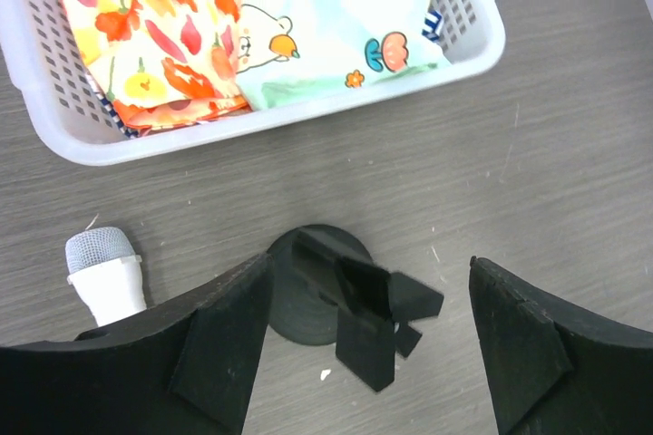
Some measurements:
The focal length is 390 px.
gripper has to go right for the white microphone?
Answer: No.
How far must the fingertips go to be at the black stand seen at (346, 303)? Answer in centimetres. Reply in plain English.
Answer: Straight-line range from the fingertips to the black stand seen at (346, 303): 1.8 centimeters.
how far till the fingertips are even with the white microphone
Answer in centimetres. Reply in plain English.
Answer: The fingertips would come level with the white microphone after a forward move of 8.1 centimeters.
